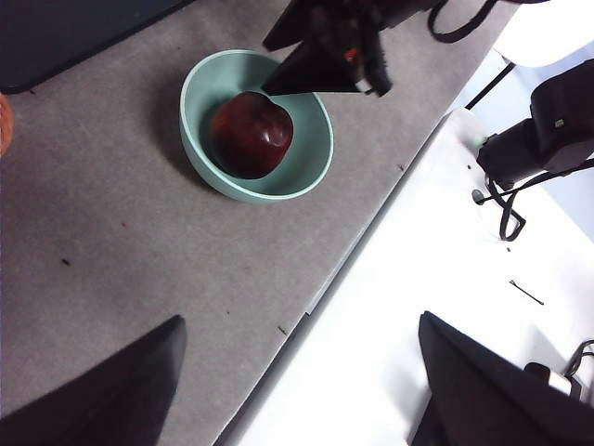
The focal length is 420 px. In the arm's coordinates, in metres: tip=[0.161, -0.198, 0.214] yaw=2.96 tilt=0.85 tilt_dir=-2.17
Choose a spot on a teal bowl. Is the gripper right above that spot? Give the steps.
Teal bowl: at (227, 73)
Where the gripper would land: (184, 370)
Offset right in the image ≈ 0.003 m
Offset up in the image ≈ 0.216 m
Image right, in the arm's axes = (cos(yaw), sin(yaw)) = (cos(2.96), sin(2.96)) = (-0.984, 0.181)
Image up, in the arm's axes = (-sin(yaw), cos(yaw)) = (-0.181, -0.984)
Move = offset right × image right + offset up × image up = 0.003 × (-0.984, 0.181) + 0.216 × (-0.181, -0.984) = (-0.042, -0.212) m
Goal = tip + move = (0.161, -0.198) + (-0.042, -0.212) = (0.119, -0.410) m
Length of the move = √((-0.042)² + (-0.212)²) = 0.216 m
Lined up (within 0.02 m)? 0.216 ≥ 0.02, so no
